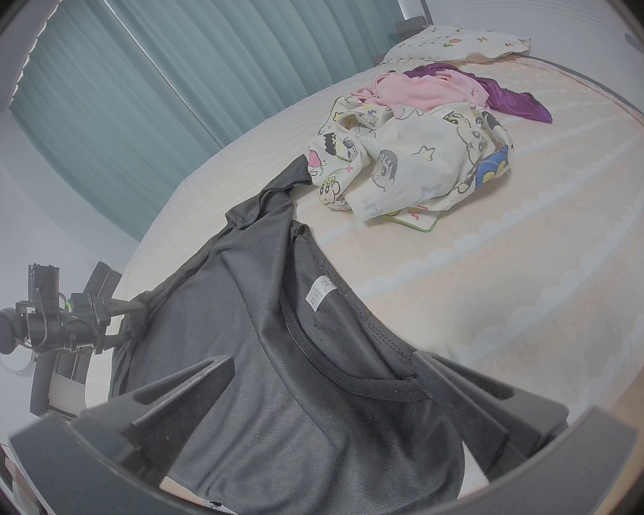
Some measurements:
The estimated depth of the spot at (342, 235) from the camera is 20.7 centimetres.
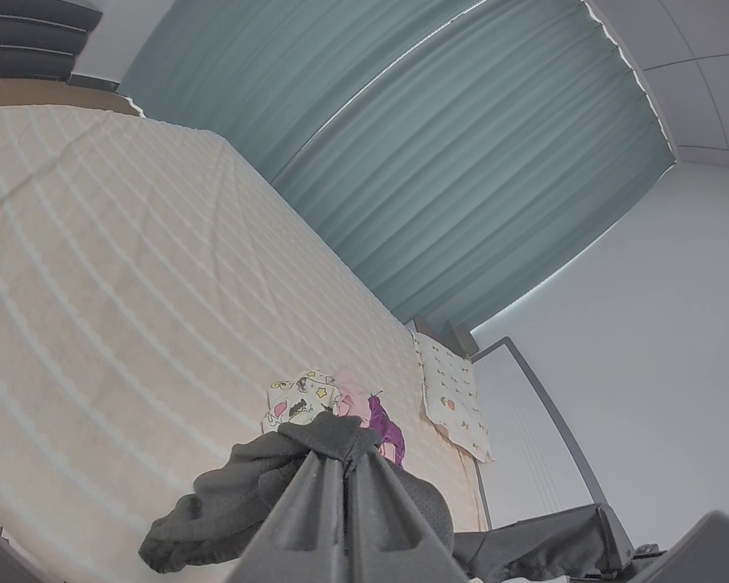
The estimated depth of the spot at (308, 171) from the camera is 157.8 centimetres.
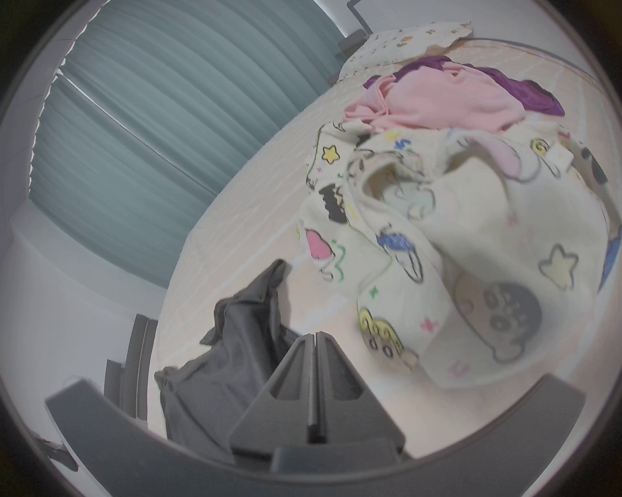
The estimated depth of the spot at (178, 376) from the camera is 24.0 centimetres.
